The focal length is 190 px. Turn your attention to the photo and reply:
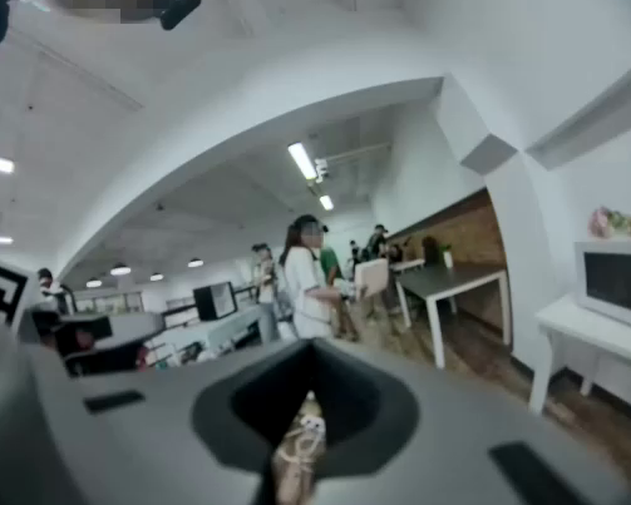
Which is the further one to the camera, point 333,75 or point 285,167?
point 285,167

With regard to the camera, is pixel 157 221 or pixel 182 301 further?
pixel 182 301

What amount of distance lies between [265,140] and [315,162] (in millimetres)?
2161

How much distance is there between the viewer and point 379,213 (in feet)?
18.151

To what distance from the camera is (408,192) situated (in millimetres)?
2847

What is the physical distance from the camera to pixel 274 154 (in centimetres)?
293.4

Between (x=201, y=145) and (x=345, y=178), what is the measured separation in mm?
3943

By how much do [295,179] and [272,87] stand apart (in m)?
3.051

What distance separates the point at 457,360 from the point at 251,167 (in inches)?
154.19

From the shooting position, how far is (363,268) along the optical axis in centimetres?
126.6

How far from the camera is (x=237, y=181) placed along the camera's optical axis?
3.401 m

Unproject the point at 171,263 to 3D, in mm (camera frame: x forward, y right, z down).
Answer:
(5836, -5260, 447)

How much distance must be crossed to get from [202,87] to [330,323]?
2.222 metres

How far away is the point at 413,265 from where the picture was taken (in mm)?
2974

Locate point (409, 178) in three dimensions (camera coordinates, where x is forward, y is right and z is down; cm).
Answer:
(260.6, 145.2, -112.9)

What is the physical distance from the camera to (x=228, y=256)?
6.010 m

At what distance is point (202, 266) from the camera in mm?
5947

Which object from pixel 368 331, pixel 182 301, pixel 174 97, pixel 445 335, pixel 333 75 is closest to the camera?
pixel 333 75

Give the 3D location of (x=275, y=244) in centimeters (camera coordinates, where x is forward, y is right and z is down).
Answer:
(636.4, -138.2, -25.8)

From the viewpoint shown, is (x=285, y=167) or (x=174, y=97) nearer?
(x=174, y=97)

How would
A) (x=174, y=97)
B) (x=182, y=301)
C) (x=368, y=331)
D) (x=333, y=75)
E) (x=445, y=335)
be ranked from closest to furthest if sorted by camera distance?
(x=333, y=75), (x=174, y=97), (x=445, y=335), (x=368, y=331), (x=182, y=301)

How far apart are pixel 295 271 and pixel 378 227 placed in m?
2.382

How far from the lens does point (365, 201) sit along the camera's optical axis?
600.4cm
